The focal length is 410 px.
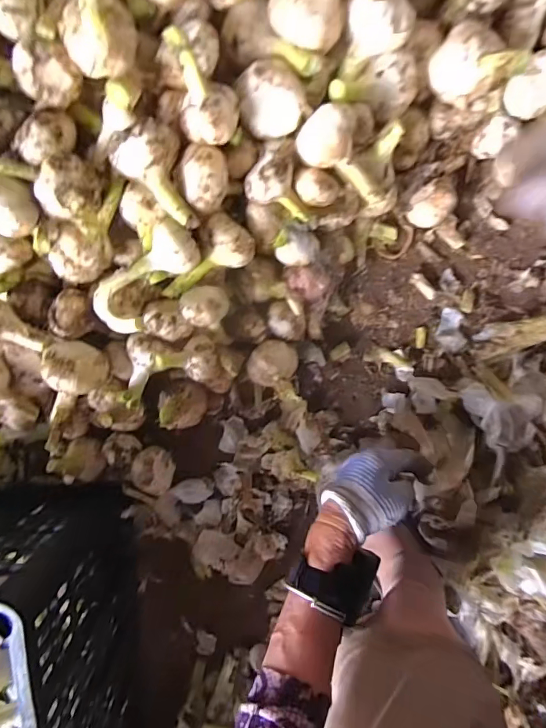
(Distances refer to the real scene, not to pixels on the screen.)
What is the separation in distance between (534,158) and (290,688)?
43.9 centimetres

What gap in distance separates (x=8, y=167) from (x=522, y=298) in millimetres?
564

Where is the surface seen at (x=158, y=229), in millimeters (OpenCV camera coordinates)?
(-114, -133, 411)

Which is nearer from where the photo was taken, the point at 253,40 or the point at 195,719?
the point at 253,40

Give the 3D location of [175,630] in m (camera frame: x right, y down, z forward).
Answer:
(-0.145, 0.394, 0.613)

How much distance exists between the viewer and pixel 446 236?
48.3 cm

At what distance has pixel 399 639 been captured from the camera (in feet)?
0.963

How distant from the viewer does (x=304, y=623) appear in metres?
0.352

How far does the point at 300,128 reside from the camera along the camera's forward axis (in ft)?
1.298

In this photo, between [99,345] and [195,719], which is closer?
[99,345]

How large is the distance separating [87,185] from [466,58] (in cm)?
36.2

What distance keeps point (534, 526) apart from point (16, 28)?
0.673m

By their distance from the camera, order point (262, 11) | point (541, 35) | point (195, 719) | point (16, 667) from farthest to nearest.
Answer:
point (195, 719)
point (541, 35)
point (262, 11)
point (16, 667)

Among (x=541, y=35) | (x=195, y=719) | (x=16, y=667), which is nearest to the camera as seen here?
(x=16, y=667)

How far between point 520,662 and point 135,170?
65.5cm

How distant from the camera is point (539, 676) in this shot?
1.512ft

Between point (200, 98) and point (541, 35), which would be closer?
point (200, 98)

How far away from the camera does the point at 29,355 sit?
0.452m

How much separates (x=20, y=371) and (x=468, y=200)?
55.3cm

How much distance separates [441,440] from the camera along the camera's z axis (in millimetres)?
489

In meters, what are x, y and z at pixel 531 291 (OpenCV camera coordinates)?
(0.310, -0.087, 0.497)

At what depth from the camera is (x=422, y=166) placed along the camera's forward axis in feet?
1.582

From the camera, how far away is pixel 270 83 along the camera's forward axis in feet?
1.195
